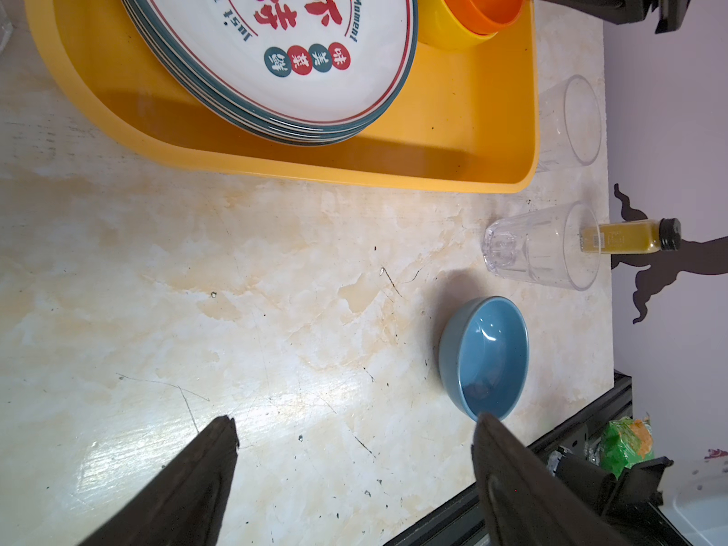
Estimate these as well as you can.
the yellow bowl at <454, 37> to point <545, 400> straight line (mm) ... 446
sensor-to-yellow bowl at <454, 37> distance (mm) ... 261
the blue bowl at <484, 356> distance from lens (mm) ... 352
point <164, 194> observed depth (mm) ... 185
far object point <390, 211> vs point <545, 400> ... point <545, 400>
point <40, 197> z distance from camera (mm) ... 154
